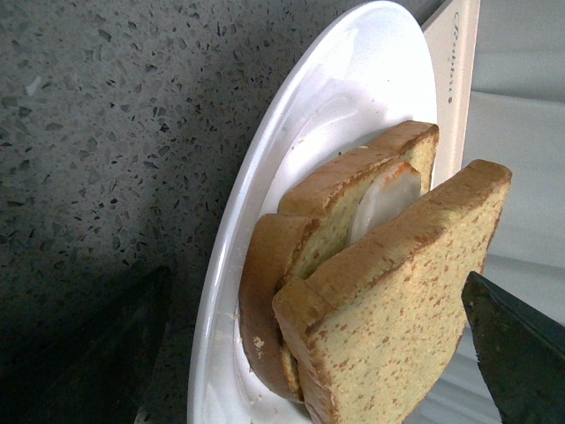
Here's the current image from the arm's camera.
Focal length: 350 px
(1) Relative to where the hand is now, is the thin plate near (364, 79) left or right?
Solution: right
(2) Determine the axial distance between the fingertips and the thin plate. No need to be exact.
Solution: 0.07 metres
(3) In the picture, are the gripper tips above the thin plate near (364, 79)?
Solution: no
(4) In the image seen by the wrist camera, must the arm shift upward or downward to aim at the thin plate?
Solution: up
